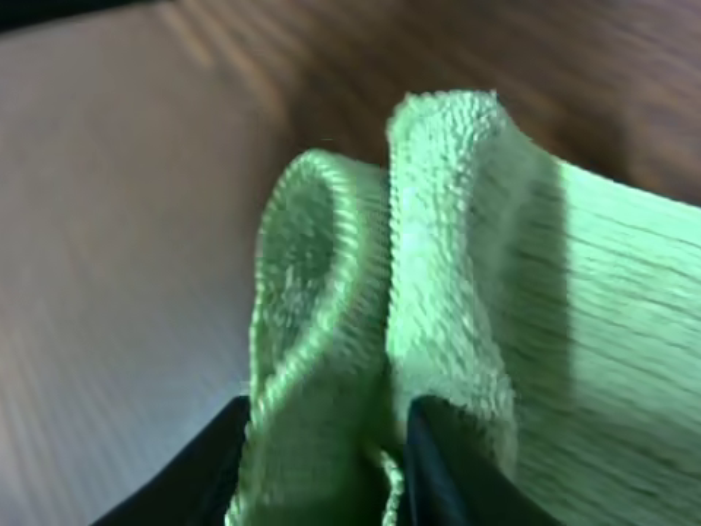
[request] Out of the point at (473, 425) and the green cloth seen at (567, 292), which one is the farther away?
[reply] The green cloth seen at (567, 292).
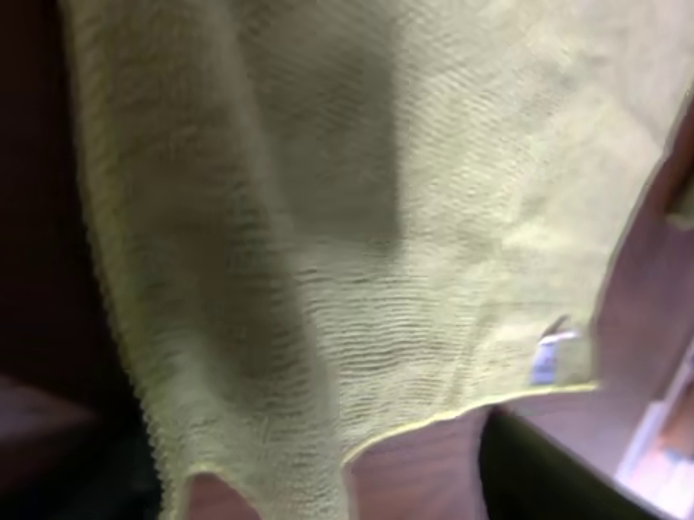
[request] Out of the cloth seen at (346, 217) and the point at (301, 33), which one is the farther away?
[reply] The cloth seen at (346, 217).
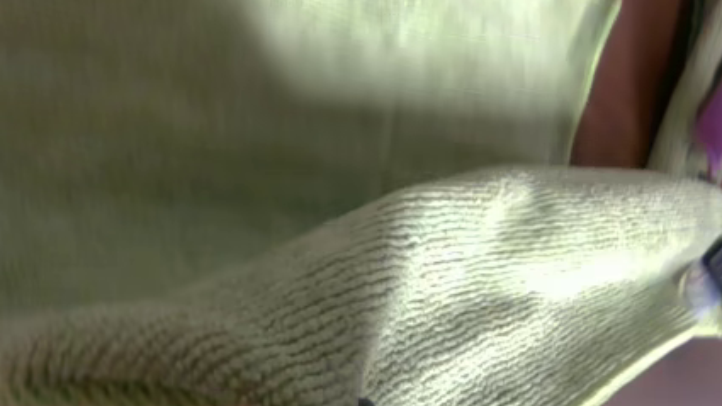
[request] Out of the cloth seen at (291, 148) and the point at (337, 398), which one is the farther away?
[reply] The cloth seen at (291, 148).
